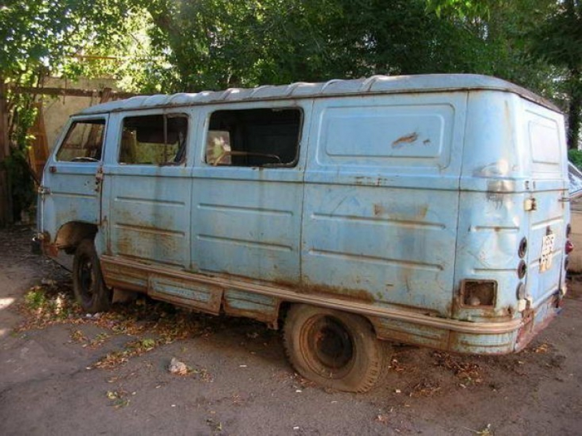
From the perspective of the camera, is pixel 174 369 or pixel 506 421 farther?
pixel 174 369

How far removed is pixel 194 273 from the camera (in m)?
4.73

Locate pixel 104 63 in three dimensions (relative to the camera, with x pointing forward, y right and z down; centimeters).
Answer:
(1213, -408, -338)

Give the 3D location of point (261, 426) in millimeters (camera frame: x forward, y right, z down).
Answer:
(3611, -189, 1354)

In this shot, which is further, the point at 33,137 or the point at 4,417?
the point at 33,137

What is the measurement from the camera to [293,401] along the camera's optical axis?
156 inches

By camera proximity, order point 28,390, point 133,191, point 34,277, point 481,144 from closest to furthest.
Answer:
point 481,144
point 28,390
point 133,191
point 34,277

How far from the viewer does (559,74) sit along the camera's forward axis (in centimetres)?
1427

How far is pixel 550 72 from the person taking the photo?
44.9 ft

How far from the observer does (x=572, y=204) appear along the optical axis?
7.57 m

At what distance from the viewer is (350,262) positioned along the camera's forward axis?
380 centimetres

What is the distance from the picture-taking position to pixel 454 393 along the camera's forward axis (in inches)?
160

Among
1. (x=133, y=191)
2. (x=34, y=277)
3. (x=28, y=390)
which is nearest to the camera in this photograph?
(x=28, y=390)

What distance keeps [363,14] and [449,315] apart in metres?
5.90

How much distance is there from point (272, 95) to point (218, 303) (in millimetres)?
1735

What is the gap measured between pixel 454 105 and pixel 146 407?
2.89m

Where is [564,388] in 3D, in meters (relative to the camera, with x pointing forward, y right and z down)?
(4.16, 2.05, 1.28)

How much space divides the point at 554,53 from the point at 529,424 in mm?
5304

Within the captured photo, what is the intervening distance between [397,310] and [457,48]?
19.8ft

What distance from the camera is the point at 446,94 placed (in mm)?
3461

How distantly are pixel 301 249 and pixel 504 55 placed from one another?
23.9 feet

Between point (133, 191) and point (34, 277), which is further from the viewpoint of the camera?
point (34, 277)

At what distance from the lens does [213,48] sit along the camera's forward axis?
28.0ft
